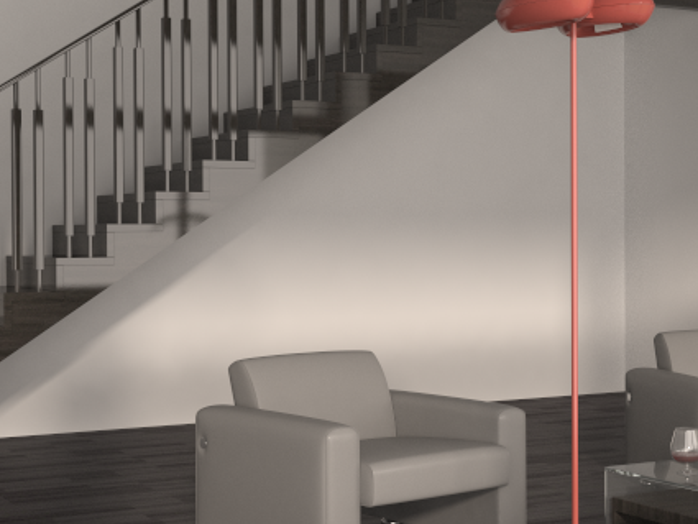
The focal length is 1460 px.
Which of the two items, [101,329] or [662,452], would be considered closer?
[662,452]

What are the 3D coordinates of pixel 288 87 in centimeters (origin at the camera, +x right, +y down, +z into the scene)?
(-37, -107, 898)

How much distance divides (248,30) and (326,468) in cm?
493

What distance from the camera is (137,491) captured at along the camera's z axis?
6732 millimetres

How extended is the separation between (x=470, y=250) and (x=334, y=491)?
534 cm

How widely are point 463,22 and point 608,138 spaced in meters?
2.20

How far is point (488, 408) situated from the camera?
5.40 m

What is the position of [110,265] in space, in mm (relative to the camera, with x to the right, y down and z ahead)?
(-1271, 17, 7827)

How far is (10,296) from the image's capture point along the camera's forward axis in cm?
757

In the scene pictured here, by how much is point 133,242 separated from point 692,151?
4.19 meters

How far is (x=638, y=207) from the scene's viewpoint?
1055 centimetres

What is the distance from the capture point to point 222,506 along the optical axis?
17.5 ft

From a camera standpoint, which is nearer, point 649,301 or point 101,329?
point 101,329

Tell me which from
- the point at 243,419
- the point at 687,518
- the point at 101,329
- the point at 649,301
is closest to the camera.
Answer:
the point at 687,518

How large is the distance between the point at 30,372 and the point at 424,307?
107 inches

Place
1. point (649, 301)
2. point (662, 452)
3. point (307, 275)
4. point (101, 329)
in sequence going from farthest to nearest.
point (649, 301) > point (307, 275) > point (101, 329) > point (662, 452)

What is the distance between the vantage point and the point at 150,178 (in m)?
8.79

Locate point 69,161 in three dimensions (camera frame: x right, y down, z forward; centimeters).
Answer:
(-147, -53, 771)

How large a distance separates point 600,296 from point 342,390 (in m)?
5.27

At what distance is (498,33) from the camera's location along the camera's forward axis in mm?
10142

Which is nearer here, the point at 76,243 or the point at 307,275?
the point at 76,243

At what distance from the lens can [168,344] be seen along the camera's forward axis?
9035 millimetres

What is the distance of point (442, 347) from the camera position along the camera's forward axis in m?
9.97
